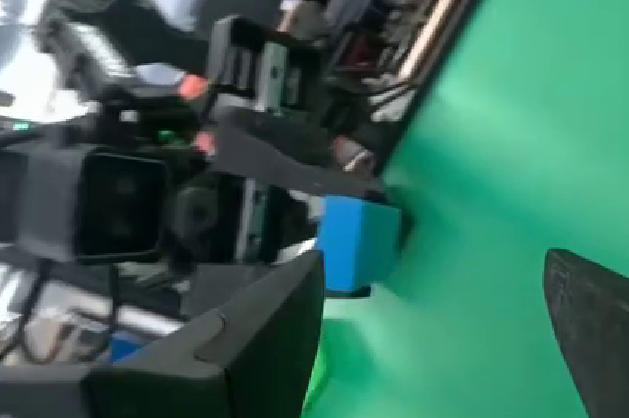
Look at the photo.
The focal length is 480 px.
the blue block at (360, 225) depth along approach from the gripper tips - 44 mm
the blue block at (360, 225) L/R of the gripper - left
